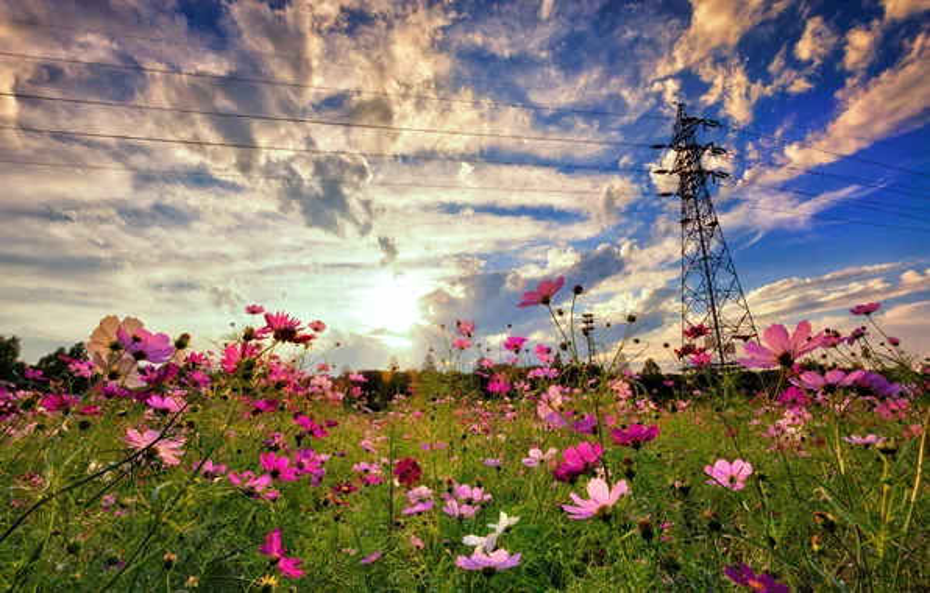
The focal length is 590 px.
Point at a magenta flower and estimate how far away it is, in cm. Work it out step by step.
Location: (780, 347)
Endpoints: (740, 361), (823, 333)
Apparent size = √((823 - 740)² + (361 - 333)²) = 88 px
Physical size ≈ 7.2 cm
Depth = focal length × physical size / apparent size = 590 × 7.2 / 88 = 48.3 cm
